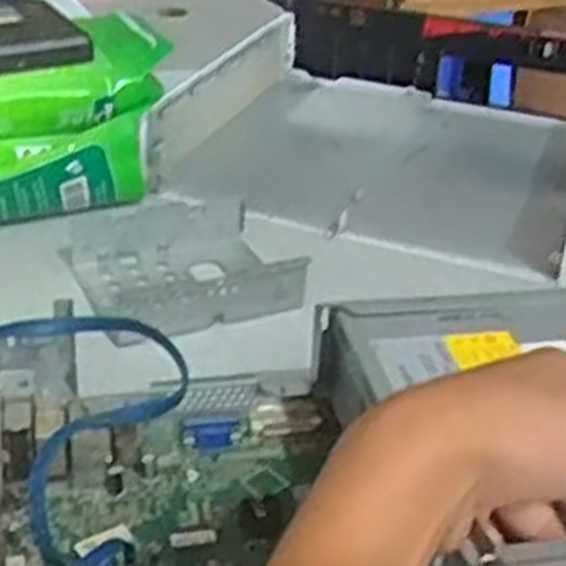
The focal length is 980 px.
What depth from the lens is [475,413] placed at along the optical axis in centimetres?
28.5

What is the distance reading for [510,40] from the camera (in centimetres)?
97.7

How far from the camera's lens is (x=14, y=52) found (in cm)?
70.2

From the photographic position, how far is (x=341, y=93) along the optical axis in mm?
1047

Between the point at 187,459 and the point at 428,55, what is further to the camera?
the point at 428,55

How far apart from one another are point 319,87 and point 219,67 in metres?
0.194

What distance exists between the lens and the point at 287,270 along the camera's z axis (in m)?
0.641

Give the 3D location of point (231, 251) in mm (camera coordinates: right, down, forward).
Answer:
(-37, -23, 711)

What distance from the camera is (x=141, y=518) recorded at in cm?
47.6

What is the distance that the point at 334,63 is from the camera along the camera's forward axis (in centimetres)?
104.4

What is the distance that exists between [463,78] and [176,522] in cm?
72.7

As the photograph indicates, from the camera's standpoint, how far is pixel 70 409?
1.630ft

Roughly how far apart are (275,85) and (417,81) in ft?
0.511

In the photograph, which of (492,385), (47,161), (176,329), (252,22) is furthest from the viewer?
(252,22)

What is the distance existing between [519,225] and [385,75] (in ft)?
0.993

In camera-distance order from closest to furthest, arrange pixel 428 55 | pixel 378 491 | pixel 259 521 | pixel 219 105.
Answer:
pixel 378 491
pixel 259 521
pixel 219 105
pixel 428 55

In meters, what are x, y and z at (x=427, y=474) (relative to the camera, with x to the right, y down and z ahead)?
(0.040, 0.053, 0.276)

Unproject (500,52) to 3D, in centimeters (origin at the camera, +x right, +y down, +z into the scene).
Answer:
(22.4, -23.7, 100.7)

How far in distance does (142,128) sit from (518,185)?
0.461 metres

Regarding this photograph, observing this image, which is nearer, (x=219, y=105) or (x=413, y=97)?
(x=219, y=105)

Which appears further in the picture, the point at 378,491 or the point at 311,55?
the point at 311,55

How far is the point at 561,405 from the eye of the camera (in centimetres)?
30.8

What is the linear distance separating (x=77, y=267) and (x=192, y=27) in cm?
65.9
